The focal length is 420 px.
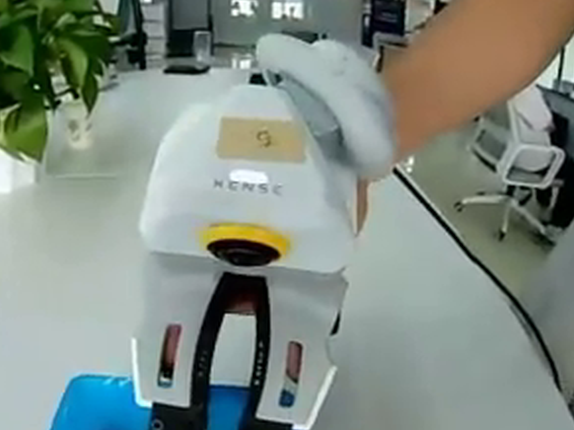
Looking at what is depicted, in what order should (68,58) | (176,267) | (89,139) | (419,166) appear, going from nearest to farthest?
1. (176,267)
2. (68,58)
3. (89,139)
4. (419,166)

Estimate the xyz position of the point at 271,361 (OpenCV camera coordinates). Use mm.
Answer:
(-5, 59, 160)

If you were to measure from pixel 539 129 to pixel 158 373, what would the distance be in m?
2.243

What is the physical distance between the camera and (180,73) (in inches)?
56.41

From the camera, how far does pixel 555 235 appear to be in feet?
6.960

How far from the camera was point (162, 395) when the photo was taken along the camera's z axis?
152 millimetres

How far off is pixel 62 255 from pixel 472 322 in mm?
404

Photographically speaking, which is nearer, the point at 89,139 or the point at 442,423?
the point at 442,423

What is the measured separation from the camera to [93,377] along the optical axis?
0.619 ft

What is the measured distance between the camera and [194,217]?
0.117 metres

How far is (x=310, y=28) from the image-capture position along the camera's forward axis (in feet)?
17.574

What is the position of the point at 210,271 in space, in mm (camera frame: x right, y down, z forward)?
(-32, 23, 171)

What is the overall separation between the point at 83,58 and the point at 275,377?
0.464 metres

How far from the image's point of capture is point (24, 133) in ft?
1.400

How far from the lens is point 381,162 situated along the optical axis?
13.3 cm

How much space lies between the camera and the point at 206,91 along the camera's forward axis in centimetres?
113.4

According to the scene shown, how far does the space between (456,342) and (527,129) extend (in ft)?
6.381

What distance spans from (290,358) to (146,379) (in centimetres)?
6.0

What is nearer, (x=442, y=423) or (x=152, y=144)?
(x=442, y=423)

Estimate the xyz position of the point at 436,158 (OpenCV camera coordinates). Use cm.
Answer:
(123.2, -47.4, 323.4)

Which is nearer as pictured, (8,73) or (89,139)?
(8,73)

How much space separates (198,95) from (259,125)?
1.025 meters

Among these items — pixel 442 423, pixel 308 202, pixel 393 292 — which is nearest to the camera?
pixel 308 202
